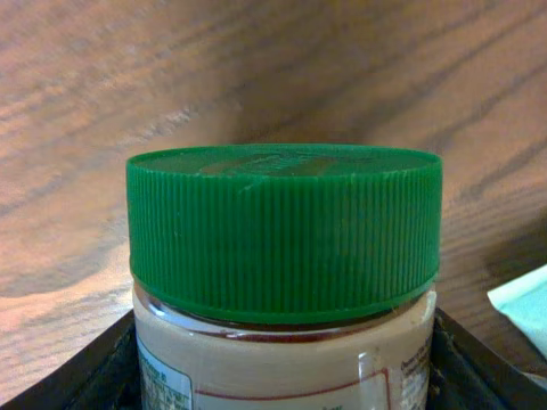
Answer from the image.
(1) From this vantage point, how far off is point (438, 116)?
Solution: Roughly 5.3 inches
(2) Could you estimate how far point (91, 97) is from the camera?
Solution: Roughly 5.4 inches
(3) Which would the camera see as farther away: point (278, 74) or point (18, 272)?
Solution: Point (18, 272)
